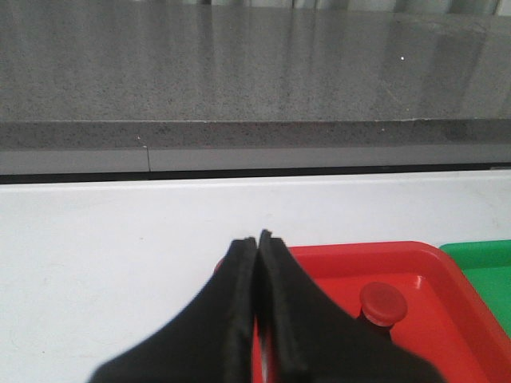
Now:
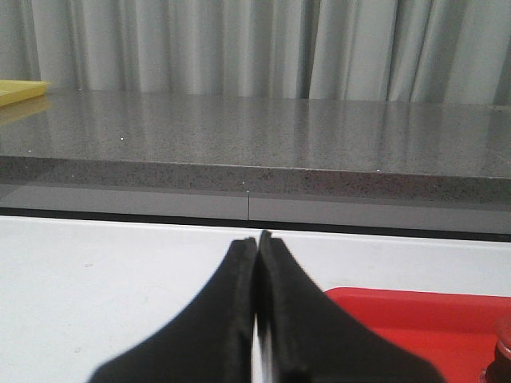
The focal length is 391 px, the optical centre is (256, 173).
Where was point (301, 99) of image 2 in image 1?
[202, 6]
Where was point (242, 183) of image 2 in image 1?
[137, 138]
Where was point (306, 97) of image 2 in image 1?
[208, 3]
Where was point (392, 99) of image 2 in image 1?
[298, 5]
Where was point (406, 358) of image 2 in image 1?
on the gripper
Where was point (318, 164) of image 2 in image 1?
[217, 114]
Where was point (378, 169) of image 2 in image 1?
[275, 116]
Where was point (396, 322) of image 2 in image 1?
hidden
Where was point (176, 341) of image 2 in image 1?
on the gripper
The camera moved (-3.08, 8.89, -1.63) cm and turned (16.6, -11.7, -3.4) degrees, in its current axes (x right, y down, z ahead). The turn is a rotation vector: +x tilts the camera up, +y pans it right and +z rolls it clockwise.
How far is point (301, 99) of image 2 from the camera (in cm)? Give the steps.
Same point in image 1: (202, 6)
Lens distortion: small
Corrected for the turn = (202, 6) rotated by (-16.6, 11.7, 3.4) degrees = (290, 129)
Parallax in y = 129 - 99 = 30 px
Pixels from centre = 129 - 173 = -44 px
Depth = (focal length · move down - pixels from centre · move ahead) / parallax = (391 · 8.89 - (-44) · (-1.63)) / 30 = (3475.99 - 71.72) / 30 = 3404.27 / 30 = 113.5 cm
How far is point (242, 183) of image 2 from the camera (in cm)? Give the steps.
Same point in image 1: (137, 138)
Lens distortion: small
Corrected for the turn = (137, 138) rotated by (-16.6, 11.7, 3.4) degrees = (219, 247)
Parallax in y = 247 - 183 = 64 px
Pixels from centre = 247 - 173 = 74 px
Depth = (focal length · move down - pixels from centre · move ahead) / parallax = (391 · 8.89 - 74 · (-1.63)) / 64 = (3475.99 - (-120.62)) / 64 = 3596.61 / 64 = 56.2 cm
